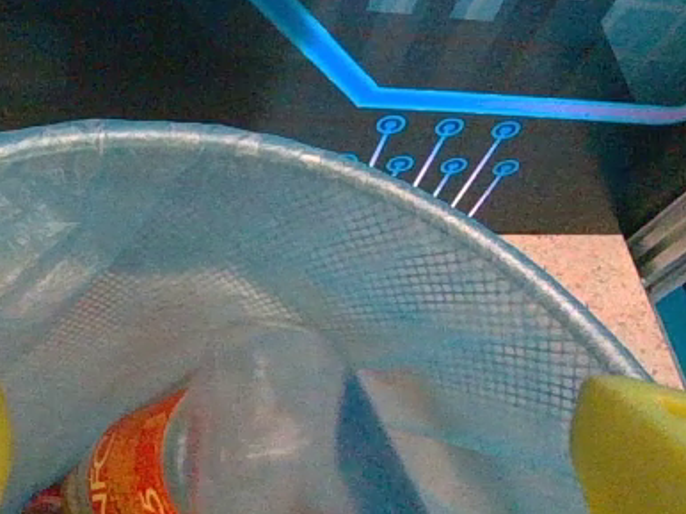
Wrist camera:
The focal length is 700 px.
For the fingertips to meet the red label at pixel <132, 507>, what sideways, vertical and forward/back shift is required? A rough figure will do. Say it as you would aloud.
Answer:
Left by six centimetres, then down by fifteen centimetres, then forward by ten centimetres.
